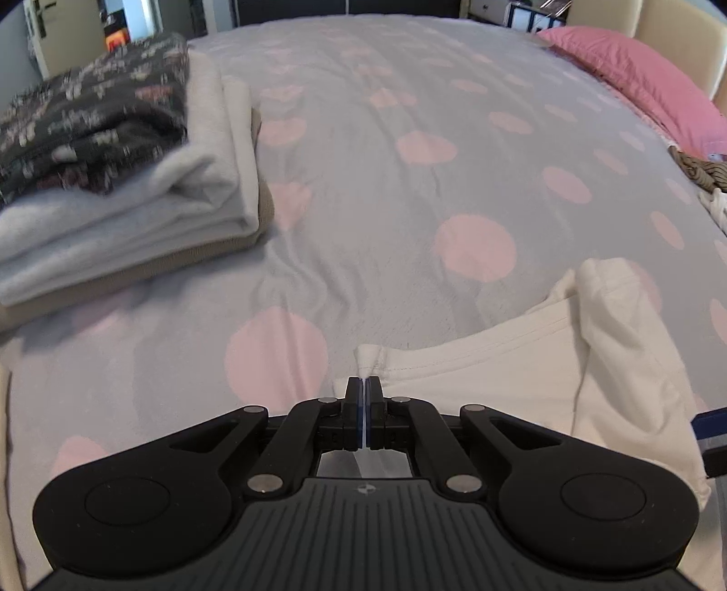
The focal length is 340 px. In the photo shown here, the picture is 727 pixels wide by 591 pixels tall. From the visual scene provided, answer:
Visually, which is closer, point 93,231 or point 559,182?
point 93,231

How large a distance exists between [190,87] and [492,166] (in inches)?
12.30

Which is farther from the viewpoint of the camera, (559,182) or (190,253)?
(559,182)

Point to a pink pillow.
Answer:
[645, 87]

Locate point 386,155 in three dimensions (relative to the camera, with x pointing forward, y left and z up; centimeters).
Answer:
(33.3, -2.1, 15.6)

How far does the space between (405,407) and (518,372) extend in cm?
11.2

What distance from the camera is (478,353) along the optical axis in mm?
189

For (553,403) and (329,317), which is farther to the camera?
(329,317)

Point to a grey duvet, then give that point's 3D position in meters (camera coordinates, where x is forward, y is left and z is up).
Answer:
[409,105], at (0.412, -0.061, 0.276)

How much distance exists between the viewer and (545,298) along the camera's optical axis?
0.776ft

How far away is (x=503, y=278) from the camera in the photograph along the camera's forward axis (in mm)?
246

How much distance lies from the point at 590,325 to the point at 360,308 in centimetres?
15.8

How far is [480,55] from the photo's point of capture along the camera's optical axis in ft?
2.120

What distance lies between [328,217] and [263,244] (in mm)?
60

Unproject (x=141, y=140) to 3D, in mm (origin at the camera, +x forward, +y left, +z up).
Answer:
(144, 128, 93)

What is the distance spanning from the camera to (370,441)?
0.099 m

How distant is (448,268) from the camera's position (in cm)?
24.9

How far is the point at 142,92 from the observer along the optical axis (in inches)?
5.92

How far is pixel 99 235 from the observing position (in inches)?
6.58
